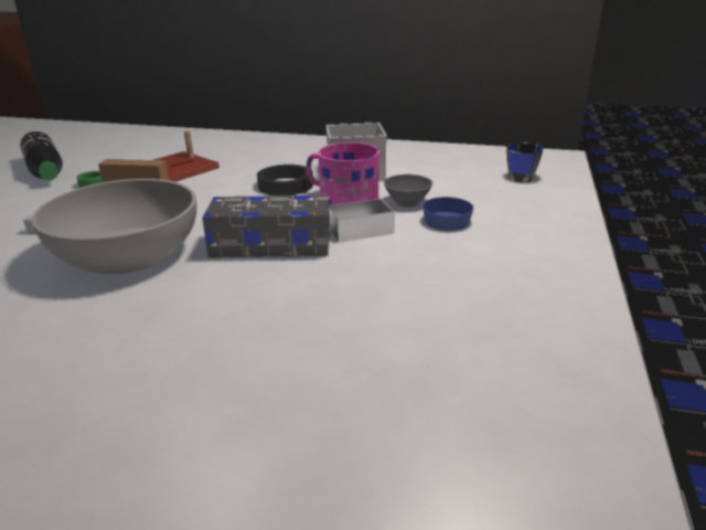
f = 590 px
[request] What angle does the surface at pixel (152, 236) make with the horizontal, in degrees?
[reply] 84
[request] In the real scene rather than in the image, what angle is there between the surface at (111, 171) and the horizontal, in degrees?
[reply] 90
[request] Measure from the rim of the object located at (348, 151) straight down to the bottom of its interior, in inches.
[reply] 3.2
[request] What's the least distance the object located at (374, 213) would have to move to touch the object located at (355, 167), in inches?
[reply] 1.7
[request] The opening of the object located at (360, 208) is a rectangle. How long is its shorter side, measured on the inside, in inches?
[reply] 2.0
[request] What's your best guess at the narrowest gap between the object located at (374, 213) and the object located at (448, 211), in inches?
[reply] 2.1
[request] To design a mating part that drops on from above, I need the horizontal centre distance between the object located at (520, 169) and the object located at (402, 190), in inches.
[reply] 9.4
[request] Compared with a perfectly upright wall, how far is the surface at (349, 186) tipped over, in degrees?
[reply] 0
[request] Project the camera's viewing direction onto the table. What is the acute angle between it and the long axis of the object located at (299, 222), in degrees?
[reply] 90
